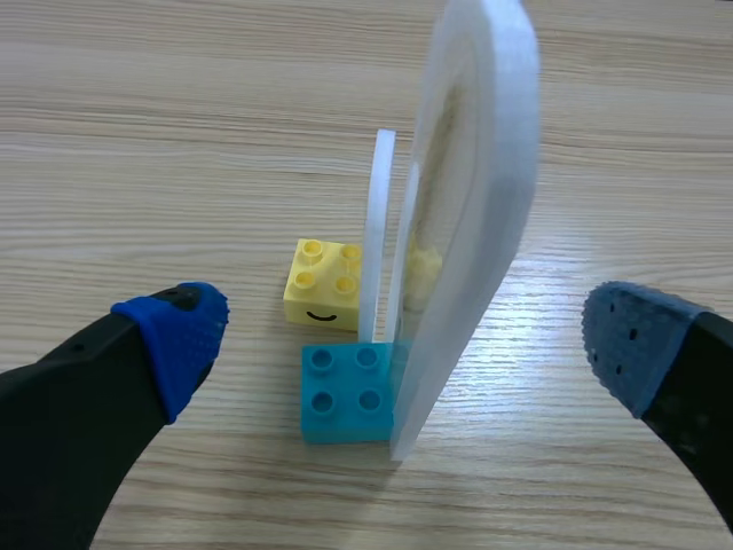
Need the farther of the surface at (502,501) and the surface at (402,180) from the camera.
surface at (402,180)
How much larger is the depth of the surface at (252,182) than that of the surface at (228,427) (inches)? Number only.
2.8
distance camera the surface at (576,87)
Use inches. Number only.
12.0
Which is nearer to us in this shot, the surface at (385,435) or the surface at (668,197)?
surface at (385,435)
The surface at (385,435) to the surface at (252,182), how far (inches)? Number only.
5.9
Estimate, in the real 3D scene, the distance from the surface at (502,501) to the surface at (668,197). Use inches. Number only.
7.8
